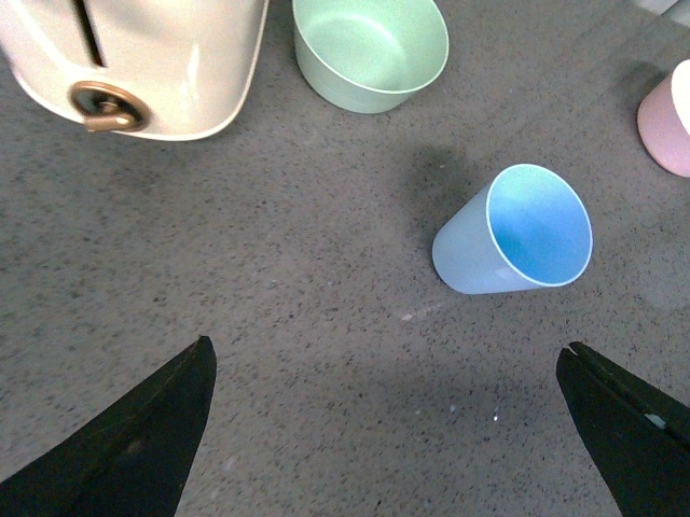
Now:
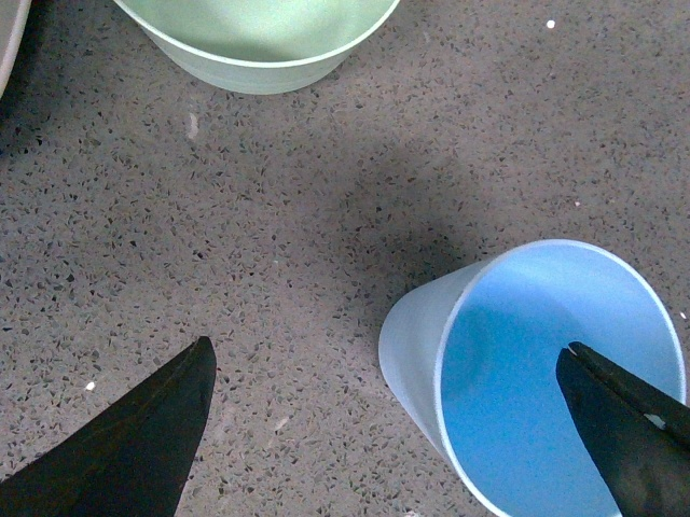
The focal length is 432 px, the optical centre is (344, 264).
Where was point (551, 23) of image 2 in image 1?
[511, 90]
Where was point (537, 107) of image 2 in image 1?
[508, 133]
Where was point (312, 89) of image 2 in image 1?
[386, 114]
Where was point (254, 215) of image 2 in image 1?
[360, 177]
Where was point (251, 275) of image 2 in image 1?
[360, 209]
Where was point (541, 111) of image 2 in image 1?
[510, 135]
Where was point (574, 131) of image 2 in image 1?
[529, 148]
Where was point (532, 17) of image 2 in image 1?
[500, 86]
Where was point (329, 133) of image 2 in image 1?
[397, 137]
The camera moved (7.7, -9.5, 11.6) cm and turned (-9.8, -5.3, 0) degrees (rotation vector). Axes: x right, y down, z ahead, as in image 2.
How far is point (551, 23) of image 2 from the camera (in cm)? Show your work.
Match in image 1: (511, 90)
Lens distortion: small
Corrected for the turn = (511, 90) rotated by (9.8, 5.3, 0) degrees = (577, -14)
Parallax in y = -14 − 23 = -37 px
Pixels from centre = -14 − 264 = -278 px
Depth = (focal length × move down − pixels from centre × move ahead) / parallax = (432 × (-9.5) − (-278) × 11.6) / (-37) = (-4104 − (-3224.8)) / (-37) = -879.2 / (-37) = 23.8 cm
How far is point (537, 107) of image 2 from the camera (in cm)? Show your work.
Match in image 1: (508, 133)
Lens distortion: small
Corrected for the turn = (508, 133) rotated by (9.8, 5.3, 0) degrees = (570, 39)
Parallax in y = 39 − 107 = -68 px
Pixels from centre = 39 − 264 = -225 px
Depth = (focal length × move down − pixels from centre × move ahead) / parallax = (432 × (-9.5) − (-225) × 11.6) / (-68) = (-4104 − (-2610)) / (-68) = -1494 / (-68) = 22.0 cm
